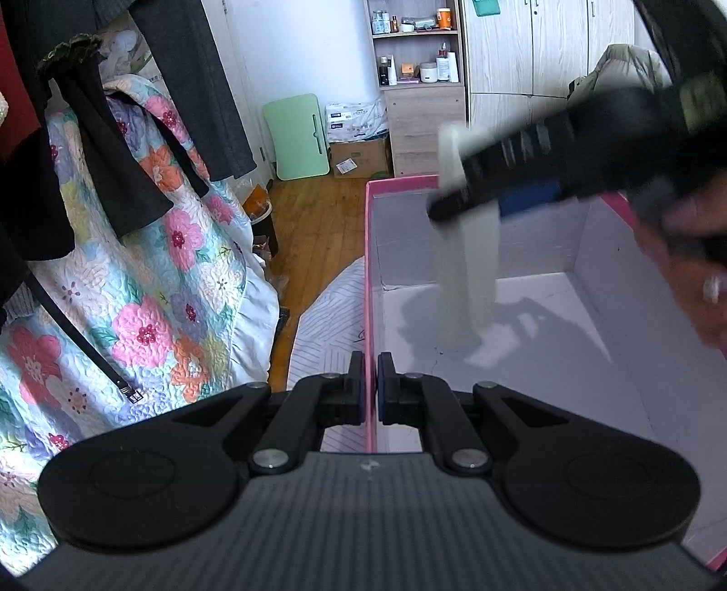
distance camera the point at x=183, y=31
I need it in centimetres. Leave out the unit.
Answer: 52.3
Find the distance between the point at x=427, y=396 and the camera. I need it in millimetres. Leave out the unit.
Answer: 86
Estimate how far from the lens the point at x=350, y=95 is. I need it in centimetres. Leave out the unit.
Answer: 195.7
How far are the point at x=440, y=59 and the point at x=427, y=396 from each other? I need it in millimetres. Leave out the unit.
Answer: 2005
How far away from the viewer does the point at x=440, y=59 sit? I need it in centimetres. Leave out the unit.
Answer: 157.9
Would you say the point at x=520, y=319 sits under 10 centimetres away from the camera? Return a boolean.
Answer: False
